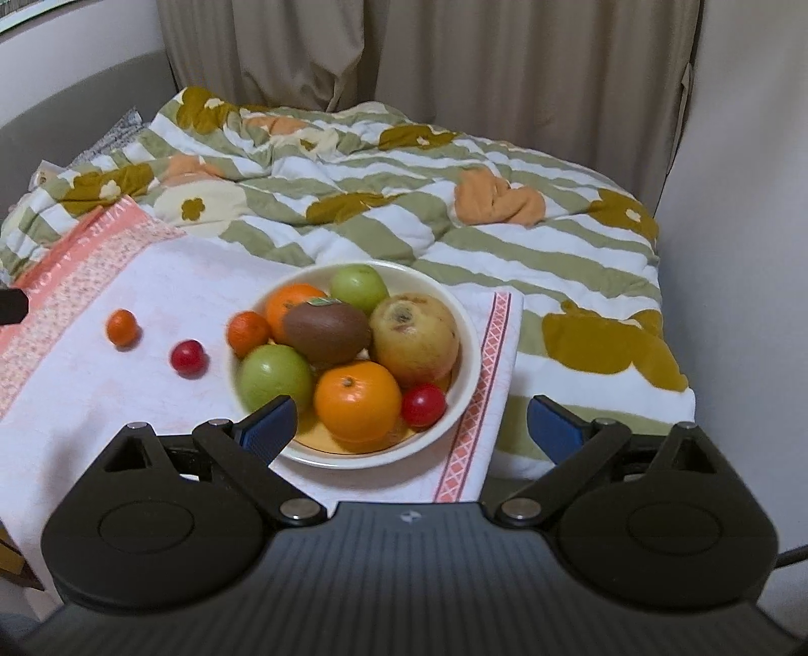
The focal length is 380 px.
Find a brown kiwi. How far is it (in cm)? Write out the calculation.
Location: (326, 331)
Edges: (317, 298), (338, 364)
Size in the image = sqrt((338 - 317)^2 + (364 - 298)^2) = 69 px
Actual size: about 4.6 cm
Depth = focal length * actual size / size in the image = 380 * 4.6 / 69 = 25.3 cm
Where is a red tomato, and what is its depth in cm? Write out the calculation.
Location: (424, 401)
Edges: (403, 418), (443, 392)
Size in the image = sqrt((443 - 403)^2 + (418 - 392)^2) = 48 px
Actual size: about 3.3 cm
Depth = focal length * actual size / size in the image = 380 * 3.3 / 48 = 26.1 cm
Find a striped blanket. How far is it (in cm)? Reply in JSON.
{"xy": [298, 187], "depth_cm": 84.7}
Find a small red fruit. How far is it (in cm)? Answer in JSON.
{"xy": [189, 358], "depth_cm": 28.2}
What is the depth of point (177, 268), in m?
0.390
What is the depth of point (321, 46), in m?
1.063
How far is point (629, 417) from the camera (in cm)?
38.1
